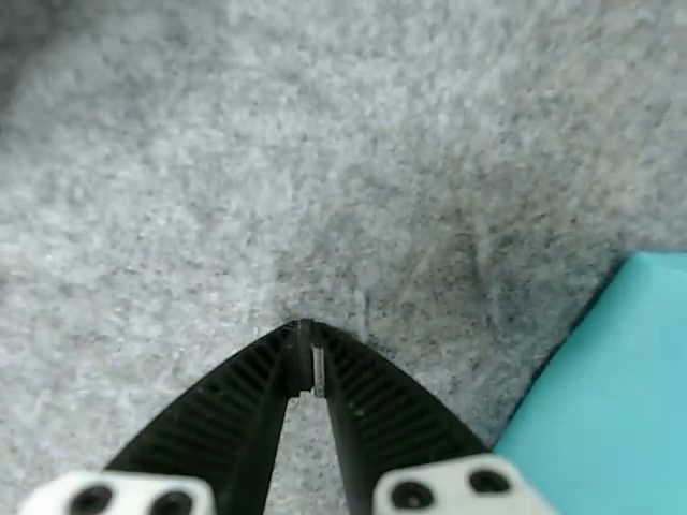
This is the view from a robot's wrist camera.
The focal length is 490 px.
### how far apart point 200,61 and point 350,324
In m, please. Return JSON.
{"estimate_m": 0.066}

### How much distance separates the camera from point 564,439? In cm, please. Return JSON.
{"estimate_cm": 12.0}

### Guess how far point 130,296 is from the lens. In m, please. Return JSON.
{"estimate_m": 0.115}

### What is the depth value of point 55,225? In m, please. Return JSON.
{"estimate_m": 0.108}

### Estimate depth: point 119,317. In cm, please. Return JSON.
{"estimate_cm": 11.7}

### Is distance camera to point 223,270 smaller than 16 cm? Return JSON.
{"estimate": true}

